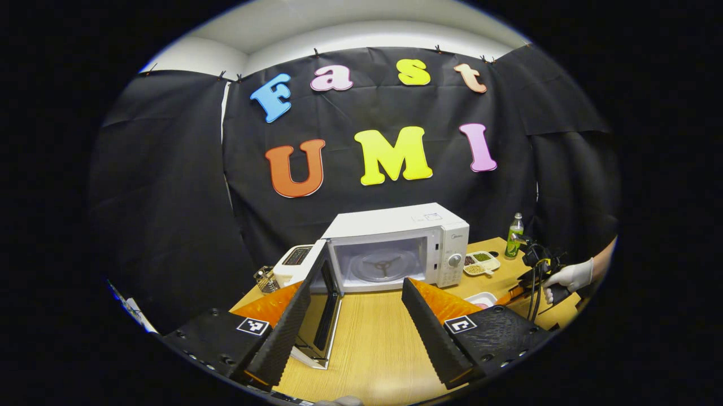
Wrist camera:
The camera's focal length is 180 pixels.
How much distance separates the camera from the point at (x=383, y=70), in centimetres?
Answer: 70.3
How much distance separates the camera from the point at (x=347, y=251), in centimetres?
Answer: 58.9
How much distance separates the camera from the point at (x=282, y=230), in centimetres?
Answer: 81.2
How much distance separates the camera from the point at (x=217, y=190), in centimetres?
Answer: 68.8
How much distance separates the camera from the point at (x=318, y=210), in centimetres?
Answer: 81.2
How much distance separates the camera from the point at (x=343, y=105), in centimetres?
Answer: 75.2
